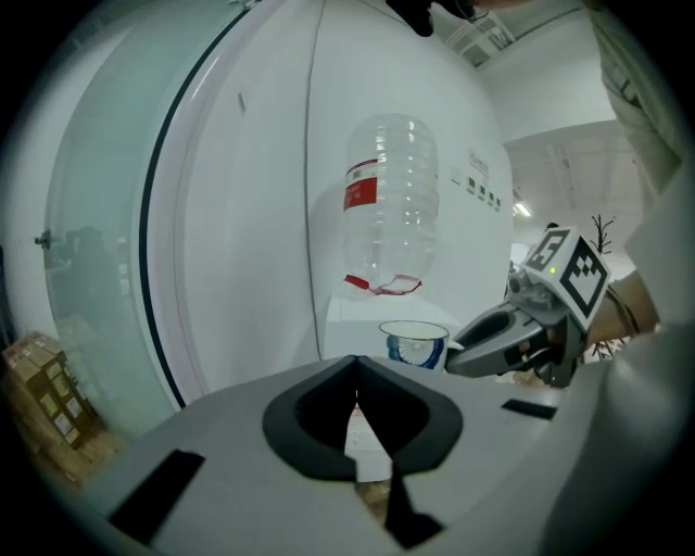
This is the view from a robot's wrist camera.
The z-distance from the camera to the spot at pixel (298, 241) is 0.521 m.
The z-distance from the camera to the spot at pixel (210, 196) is 0.387 m.
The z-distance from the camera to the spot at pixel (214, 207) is 0.401 m.
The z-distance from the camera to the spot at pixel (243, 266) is 0.472 m.
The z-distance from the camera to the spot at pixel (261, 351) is 0.534 m.
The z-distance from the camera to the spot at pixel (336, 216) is 0.549 m.
